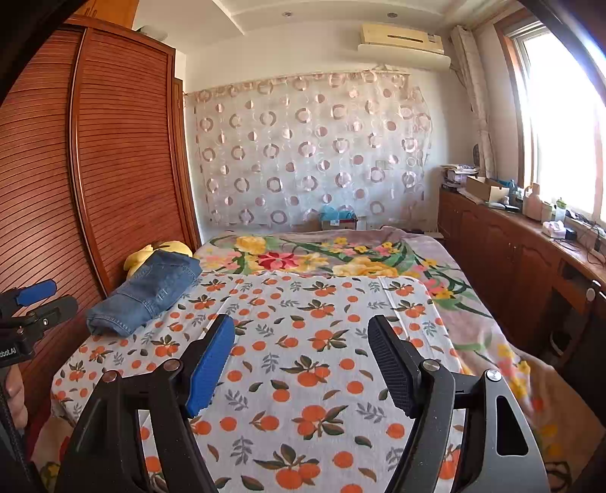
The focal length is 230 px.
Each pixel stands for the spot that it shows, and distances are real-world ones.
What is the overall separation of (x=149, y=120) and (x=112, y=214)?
0.538m

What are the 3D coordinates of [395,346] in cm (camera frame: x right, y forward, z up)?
(4.0, 8.7, -3.8)

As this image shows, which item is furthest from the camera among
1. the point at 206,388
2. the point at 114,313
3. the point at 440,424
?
the point at 114,313

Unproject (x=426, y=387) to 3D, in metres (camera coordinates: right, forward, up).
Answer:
(0.044, 0.063, -0.045)

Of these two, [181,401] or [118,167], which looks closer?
[181,401]

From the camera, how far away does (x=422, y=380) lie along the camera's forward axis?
6.7 cm

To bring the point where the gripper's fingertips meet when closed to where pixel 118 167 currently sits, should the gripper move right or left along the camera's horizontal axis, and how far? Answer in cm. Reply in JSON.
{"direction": "left", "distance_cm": 77.3}

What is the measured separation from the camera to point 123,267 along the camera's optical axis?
2.620 feet

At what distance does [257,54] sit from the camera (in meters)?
1.234

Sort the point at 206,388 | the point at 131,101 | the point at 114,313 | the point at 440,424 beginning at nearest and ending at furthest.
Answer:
the point at 440,424 < the point at 206,388 < the point at 114,313 < the point at 131,101

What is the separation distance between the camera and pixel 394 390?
0.078 meters

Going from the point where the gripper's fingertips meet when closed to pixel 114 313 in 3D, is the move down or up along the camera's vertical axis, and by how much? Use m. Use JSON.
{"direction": "down", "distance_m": 0.061}

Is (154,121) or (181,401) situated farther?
(154,121)

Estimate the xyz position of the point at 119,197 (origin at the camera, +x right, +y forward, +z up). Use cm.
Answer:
(-76.6, 76.7, 24.3)

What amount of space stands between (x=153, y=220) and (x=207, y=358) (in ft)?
3.875

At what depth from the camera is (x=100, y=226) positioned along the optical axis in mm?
667

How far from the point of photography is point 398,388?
74 millimetres

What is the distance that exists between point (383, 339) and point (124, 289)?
1.421 feet

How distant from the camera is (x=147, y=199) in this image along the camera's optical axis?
96.1cm

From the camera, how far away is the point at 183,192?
128.9 centimetres

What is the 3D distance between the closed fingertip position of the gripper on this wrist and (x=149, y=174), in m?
1.193

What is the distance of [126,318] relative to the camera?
0.997ft

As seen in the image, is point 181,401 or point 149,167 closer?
point 181,401

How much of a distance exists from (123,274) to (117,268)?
0.040m

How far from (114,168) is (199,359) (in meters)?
1.050

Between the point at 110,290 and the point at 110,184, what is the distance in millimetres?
433

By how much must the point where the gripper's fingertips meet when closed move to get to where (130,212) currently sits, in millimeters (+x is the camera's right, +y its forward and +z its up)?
(-756, 716, 228)
